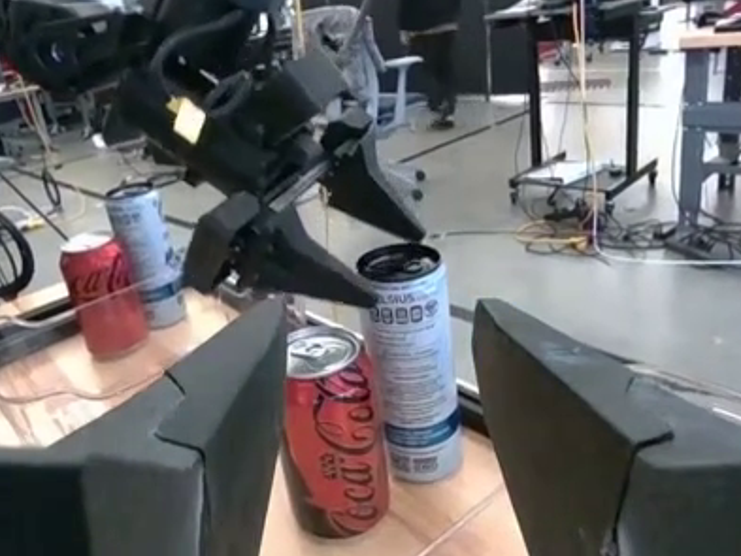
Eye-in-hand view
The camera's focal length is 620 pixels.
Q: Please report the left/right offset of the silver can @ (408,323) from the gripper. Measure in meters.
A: 0.040 right
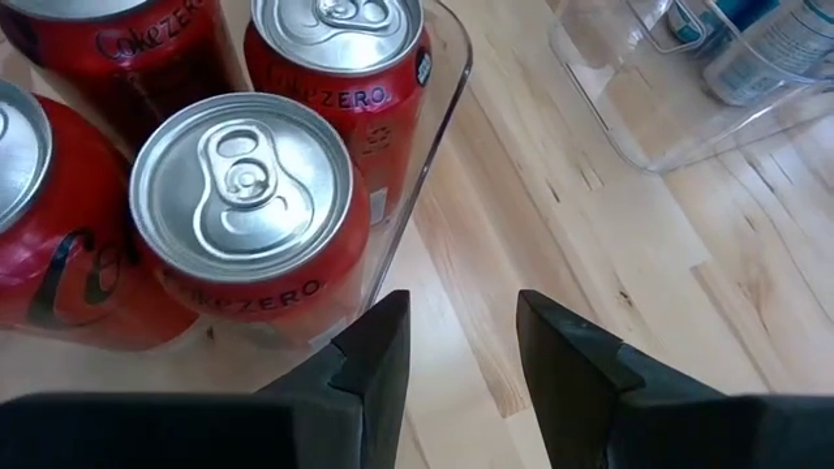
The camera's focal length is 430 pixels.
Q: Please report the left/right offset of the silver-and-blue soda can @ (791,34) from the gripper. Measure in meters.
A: 0.224 right
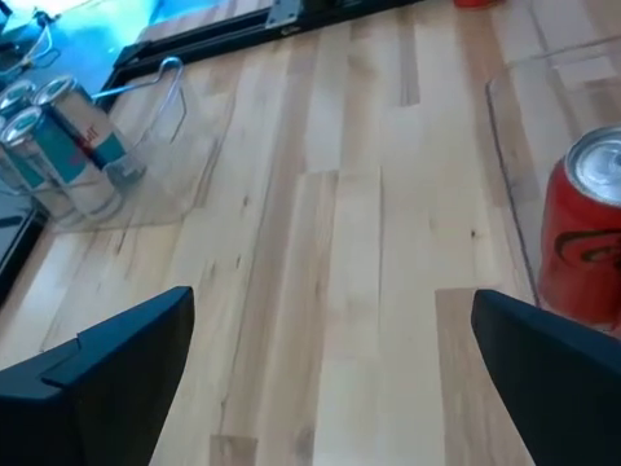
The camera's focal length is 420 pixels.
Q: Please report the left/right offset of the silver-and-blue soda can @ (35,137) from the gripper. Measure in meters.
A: 0.279 left
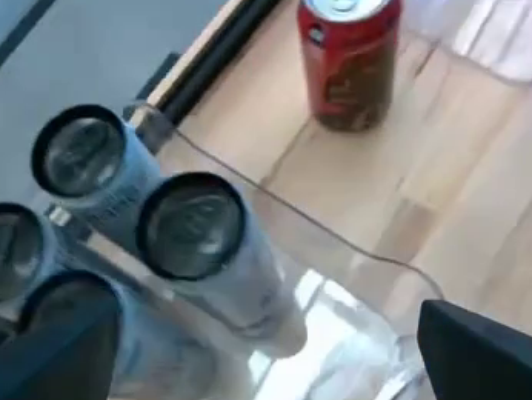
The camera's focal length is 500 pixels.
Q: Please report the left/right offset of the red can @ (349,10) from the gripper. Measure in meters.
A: 0.062 right
